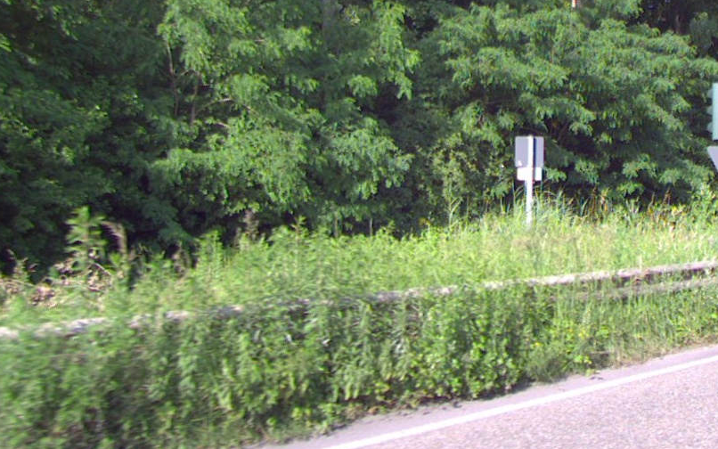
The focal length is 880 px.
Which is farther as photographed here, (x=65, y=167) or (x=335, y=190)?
(x=335, y=190)

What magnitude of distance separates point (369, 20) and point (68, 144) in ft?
44.5

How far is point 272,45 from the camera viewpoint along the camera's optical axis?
19.0 m

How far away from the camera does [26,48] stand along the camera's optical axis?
60.2 ft

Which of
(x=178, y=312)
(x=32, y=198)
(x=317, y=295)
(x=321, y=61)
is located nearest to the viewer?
(x=178, y=312)

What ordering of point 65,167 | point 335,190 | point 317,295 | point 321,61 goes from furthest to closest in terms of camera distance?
point 321,61
point 335,190
point 65,167
point 317,295

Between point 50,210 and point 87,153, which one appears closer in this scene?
point 50,210

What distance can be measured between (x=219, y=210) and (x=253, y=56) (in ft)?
10.9

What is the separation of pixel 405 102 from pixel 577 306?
20190 mm

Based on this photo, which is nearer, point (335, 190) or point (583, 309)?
point (583, 309)

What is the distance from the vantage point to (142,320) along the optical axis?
544 cm

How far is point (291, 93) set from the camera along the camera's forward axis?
2215cm

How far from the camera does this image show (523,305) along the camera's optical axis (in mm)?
7174

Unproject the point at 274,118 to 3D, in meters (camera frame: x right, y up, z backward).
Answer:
(-1.84, 2.27, -19.86)

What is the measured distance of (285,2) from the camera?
2012cm

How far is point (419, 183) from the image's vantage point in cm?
2487

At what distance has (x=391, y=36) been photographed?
27.1 meters

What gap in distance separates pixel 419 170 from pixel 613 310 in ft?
55.5

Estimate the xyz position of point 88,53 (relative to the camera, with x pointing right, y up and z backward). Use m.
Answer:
(-5.58, 3.43, -18.73)

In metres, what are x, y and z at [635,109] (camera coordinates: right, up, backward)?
(8.53, 3.40, -26.54)

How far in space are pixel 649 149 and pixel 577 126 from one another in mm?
2577

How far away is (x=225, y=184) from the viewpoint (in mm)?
19386

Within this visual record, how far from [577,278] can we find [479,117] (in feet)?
63.8
